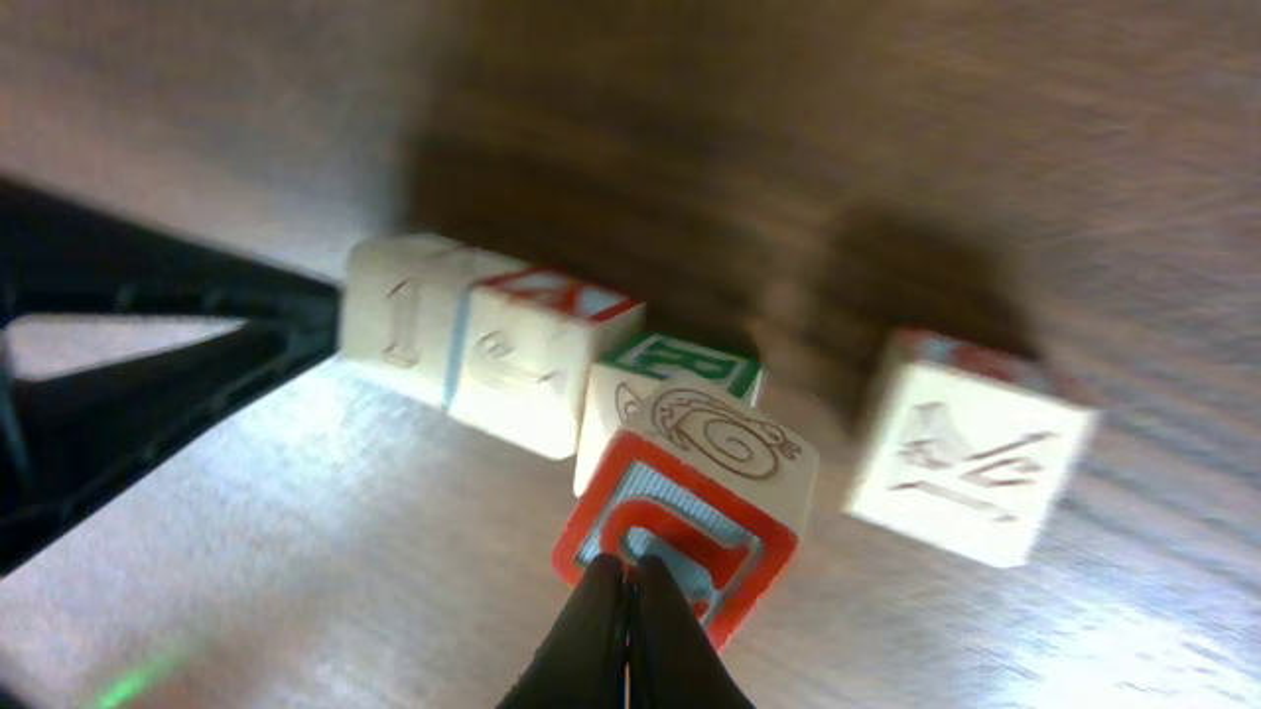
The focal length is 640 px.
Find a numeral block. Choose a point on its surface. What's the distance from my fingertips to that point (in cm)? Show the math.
Where the fingertips would meet: pixel (623, 587), depth ≈ 9.5 cm
Numeral block: pixel (548, 322), depth ≈ 12.7 cm
Ahead = object depth - fingertip depth = 12.7 - 9.5 = 3.2 cm
Right of the fingertips ≈ -1.5 cm
Down from the fingertips ≈ -4.1 cm
Straight-line distance = √(ahead² + right² + down²) = √(3.2² + (-1.5)² + (-4.1)²) = 5.4 cm
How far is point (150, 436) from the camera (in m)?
0.129
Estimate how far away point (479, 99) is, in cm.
15.4
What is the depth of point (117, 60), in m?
0.193
